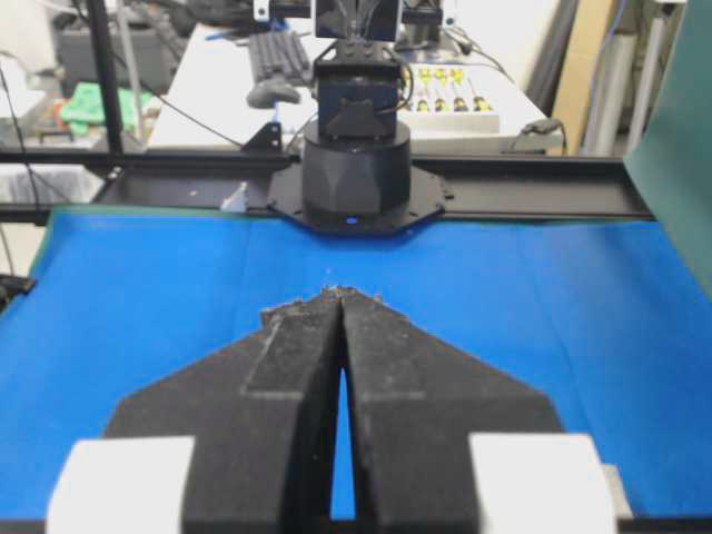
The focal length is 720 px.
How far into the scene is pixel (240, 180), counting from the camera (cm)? 90.7 centimeters
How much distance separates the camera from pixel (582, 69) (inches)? 106.9 inches
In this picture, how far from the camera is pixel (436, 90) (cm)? 128.0 centimeters
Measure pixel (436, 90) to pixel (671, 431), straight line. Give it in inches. 33.9 inches
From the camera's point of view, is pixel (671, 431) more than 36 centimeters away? yep
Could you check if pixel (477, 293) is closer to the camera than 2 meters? yep
